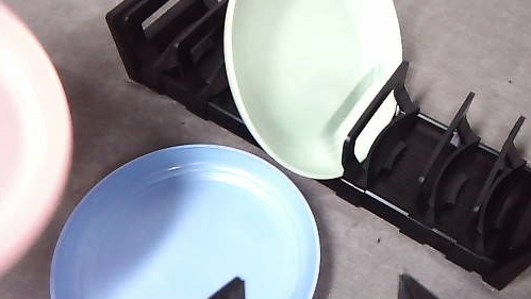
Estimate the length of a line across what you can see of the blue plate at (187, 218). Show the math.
True span ≈ 19.7 cm
Edges: (54, 256), (318, 264)
Span in pixels = sqrt((318 - 54)^2 + (264 - 256)^2) = 264 px
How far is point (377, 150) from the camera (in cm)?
42.5
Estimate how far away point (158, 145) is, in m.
0.446
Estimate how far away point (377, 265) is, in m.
0.400
